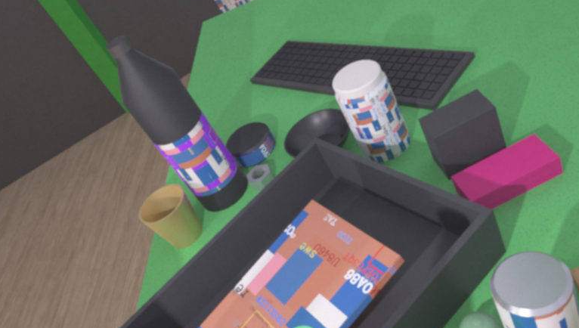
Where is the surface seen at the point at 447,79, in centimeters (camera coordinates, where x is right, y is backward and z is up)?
(24.7, -91.1, 13.2)

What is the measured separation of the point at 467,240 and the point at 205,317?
0.374 meters

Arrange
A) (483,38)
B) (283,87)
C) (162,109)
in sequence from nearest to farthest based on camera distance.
1. (162,109)
2. (483,38)
3. (283,87)

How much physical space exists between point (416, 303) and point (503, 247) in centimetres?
14.4

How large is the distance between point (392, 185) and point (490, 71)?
295mm

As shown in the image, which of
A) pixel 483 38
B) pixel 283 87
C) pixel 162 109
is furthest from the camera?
pixel 283 87

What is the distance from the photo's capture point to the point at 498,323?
0.579 m

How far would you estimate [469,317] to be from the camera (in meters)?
0.585

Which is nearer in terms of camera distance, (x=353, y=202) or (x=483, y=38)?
(x=353, y=202)

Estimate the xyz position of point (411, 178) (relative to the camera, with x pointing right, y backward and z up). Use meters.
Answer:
(0.148, -0.706, -0.018)

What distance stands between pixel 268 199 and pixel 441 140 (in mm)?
248

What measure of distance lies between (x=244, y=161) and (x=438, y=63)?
0.358m

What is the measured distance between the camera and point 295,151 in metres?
0.944

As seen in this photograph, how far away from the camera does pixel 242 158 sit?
3.207ft

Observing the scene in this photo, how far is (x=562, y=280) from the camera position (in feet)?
1.588

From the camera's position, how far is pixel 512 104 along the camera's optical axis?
2.731ft

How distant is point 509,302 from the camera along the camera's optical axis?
0.489m

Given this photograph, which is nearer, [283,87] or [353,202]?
[353,202]

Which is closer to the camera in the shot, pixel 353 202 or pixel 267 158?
pixel 353 202

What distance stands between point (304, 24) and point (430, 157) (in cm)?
57.0

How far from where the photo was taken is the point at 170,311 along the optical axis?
769 millimetres

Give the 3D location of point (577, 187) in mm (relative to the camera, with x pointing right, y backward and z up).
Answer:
(339, -688, -28)

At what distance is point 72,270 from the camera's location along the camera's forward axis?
2298 millimetres
